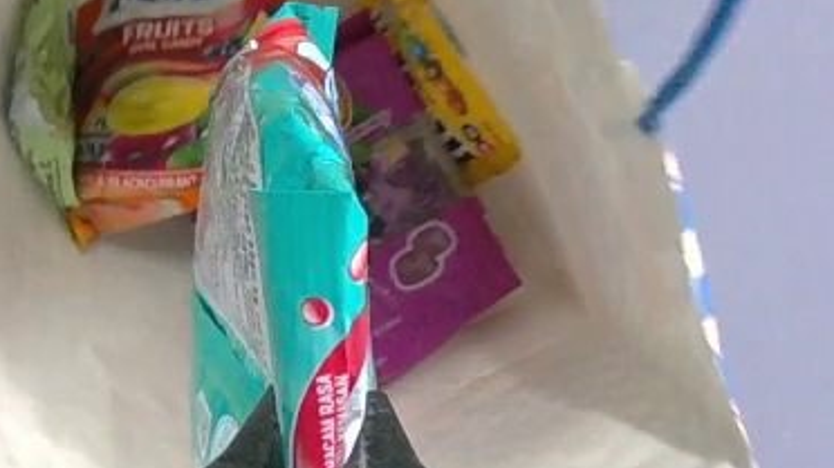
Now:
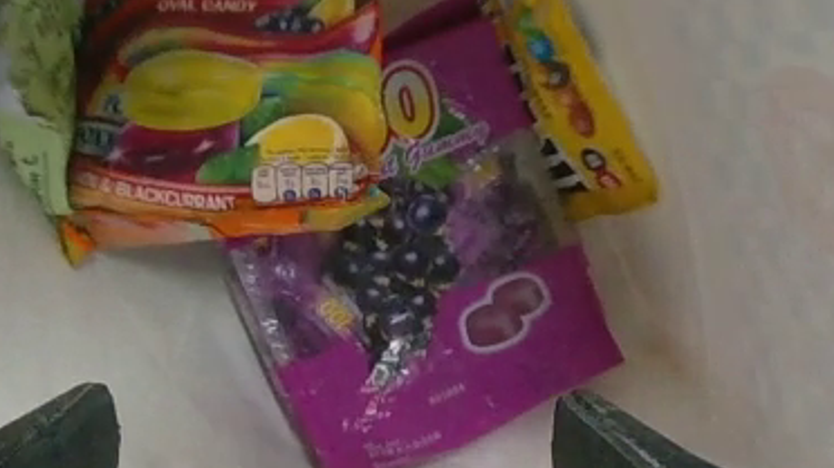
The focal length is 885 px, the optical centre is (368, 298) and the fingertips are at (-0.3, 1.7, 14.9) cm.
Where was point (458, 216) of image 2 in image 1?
[378, 184]
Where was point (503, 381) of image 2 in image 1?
[429, 311]
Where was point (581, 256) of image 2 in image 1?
[478, 206]
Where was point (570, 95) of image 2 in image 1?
[445, 84]
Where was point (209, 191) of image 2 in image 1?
[177, 174]
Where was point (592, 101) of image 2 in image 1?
[462, 87]
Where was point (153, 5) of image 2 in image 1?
[126, 49]
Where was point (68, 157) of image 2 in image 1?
[72, 161]
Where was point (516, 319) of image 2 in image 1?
[433, 259]
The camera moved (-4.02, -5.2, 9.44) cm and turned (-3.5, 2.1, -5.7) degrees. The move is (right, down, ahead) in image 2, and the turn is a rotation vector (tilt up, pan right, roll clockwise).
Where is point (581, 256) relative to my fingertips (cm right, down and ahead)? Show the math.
Same point in image 1: (478, 206)
Lens distortion: small
Corrected for the turn = (478, 206) rotated by (3.5, -2.1, 5.7) degrees = (457, 161)
Parallax in x = 457 - 581 = -124 px
Pixels from centre = 457 - 368 = 89 px
Depth = (focal length * move right - pixels from centre * move ahead) / parallax = (885 * (-4.02) - 89 * 9.44) / (-124) = (-3557.7 - 840.16) / (-124) = -4397.86 / (-124) = 35.5 cm
Right of the camera = (x - centre x) * depth / focal length = (581 - 368) * 35.5 / 885 = 8.5 cm
Down from the camera = (y - centre y) * depth / focal length = (256 - 298) * 35.5 / 885 = -1.7 cm
From the fingertips = (right, down, depth) - fingertips = (8.5, -1.7, 35.5) - (-0.3, 1.7, 14.9) = (8.8, -3.4, 20.6) cm
If I closed now, would that point be between the fingertips? no
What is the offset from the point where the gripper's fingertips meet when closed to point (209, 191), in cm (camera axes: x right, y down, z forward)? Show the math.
Same point in image 1: (177, 174)
Lens distortion: small
Corrected for the turn = (177, 174) rotated by (3.5, -2.1, 5.7) degrees = (157, 97)
Parallax in y = 97 - 191 = -94 px
Pixels from centre = 97 - 298 = -201 px
Depth = (focal length * move down - pixels from centre * move ahead) / parallax = (885 * (-5.2) - (-201) * 9.44) / (-94) = (-4602 - (-1897.44)) / (-94) = -2704.56 / (-94) = 28.8 cm
Right of the camera = (x - centre x) * depth / focal length = (209 - 368) * 28.8 / 885 = -5.2 cm
Down from the camera = (y - centre y) * depth / focal length = (191 - 298) * 28.8 / 885 = -3.5 cm
From the fingertips = (right, down, depth) - fingertips = (-5.2, -3.5, 28.8) - (-0.3, 1.7, 14.9) = (-4.9, -5.2, 13.9) cm
If I closed now, would that point be between the fingertips? no
